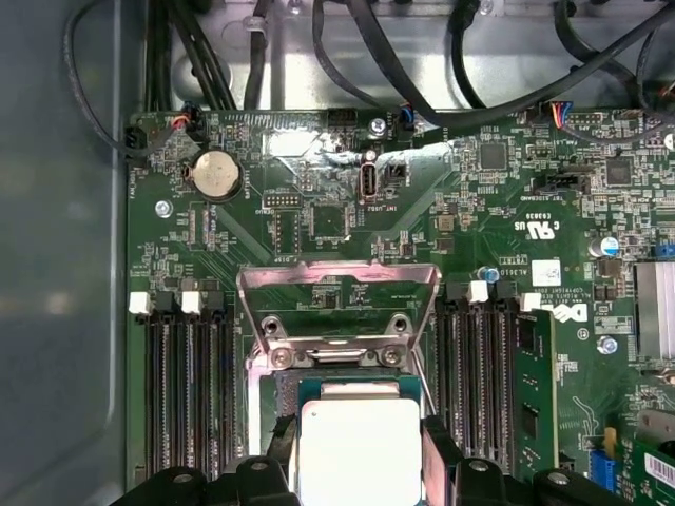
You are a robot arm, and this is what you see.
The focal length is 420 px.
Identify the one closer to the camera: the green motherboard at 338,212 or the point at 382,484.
point at 382,484
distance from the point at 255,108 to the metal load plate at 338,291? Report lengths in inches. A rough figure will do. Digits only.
4
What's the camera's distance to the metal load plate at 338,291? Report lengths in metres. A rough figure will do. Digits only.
0.18
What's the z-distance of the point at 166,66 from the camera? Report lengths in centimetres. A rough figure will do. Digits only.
20
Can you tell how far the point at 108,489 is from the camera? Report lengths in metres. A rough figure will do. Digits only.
0.17
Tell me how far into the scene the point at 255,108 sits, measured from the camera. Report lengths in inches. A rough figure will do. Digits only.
8
